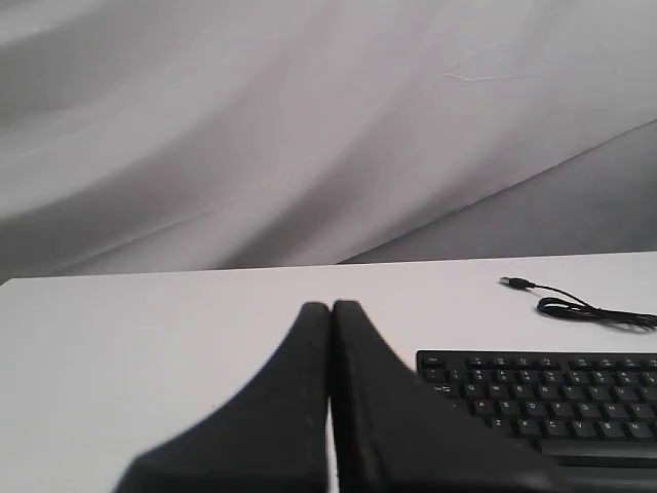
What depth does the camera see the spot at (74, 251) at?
Roughly 78.4 cm.
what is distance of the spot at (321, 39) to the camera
Roughly 61.7 cm.
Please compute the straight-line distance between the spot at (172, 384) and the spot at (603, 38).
Roughly 59.8 cm.
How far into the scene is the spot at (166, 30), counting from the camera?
Roughly 63.4 cm.
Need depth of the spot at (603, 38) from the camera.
Roughly 59.6 cm.
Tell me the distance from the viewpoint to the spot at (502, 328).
Roughly 42.2 cm.
